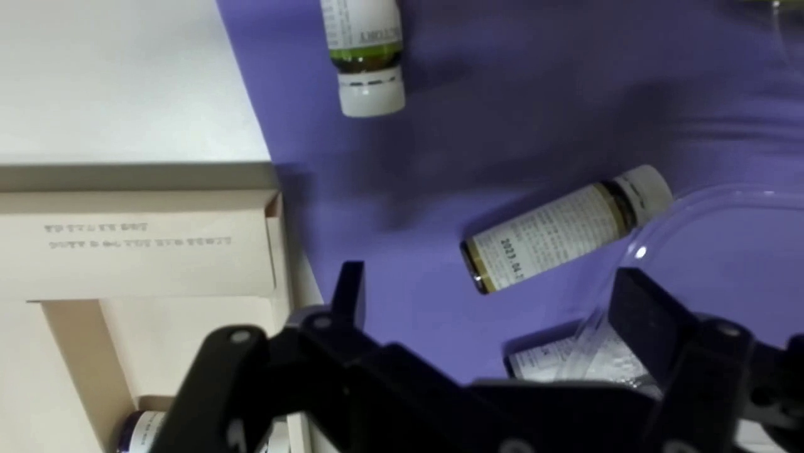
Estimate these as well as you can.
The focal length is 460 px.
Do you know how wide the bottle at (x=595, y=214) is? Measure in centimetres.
2.3cm.

